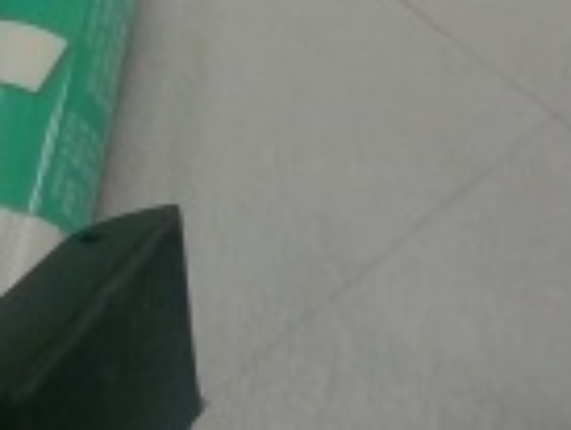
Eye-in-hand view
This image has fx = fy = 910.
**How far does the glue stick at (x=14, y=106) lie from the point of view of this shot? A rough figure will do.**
The camera is 15 centimeters from the glue stick at (x=14, y=106).

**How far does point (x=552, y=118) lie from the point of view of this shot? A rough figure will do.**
The camera is 16 centimeters from point (x=552, y=118).

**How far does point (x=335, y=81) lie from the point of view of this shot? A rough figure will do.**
The camera is 17 centimeters from point (x=335, y=81).

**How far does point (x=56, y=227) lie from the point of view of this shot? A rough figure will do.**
The camera is 14 centimeters from point (x=56, y=227).

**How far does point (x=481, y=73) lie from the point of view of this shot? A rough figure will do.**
The camera is 17 centimeters from point (x=481, y=73).

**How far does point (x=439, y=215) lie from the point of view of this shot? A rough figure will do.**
The camera is 15 centimeters from point (x=439, y=215).

